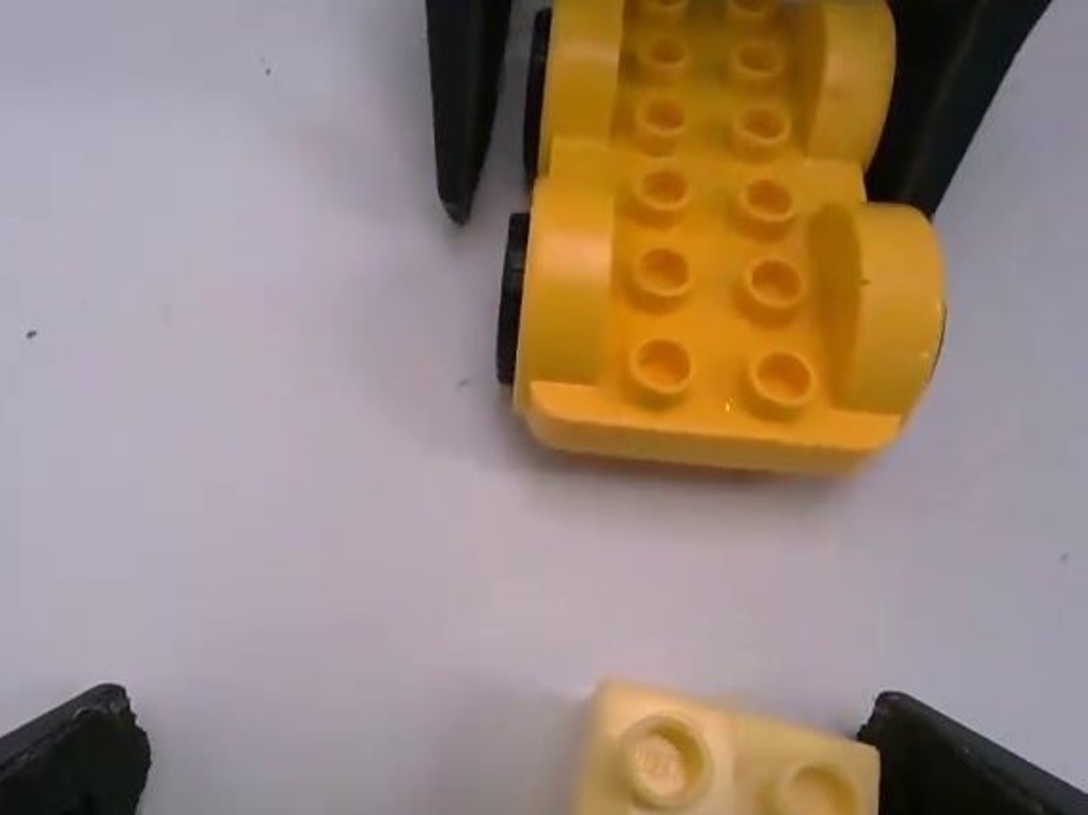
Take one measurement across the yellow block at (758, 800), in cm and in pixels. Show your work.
Real size ≈ 3.3 cm
Edges: (576, 797), (875, 802)
Size in the image = √((875 - 576)² + (802 - 797)²) = 299 px
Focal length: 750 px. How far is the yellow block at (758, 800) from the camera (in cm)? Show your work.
Depth = focal length · real size / size in the image = 750 · 3.3 / 299 = 8.3 cm
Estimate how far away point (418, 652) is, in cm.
10.7
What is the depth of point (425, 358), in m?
0.128
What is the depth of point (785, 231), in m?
0.116
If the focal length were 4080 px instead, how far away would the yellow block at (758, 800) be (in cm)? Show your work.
Depth = focal length · real size / size in the image = 4080 · 3.3 / 299 = 45.0 cm
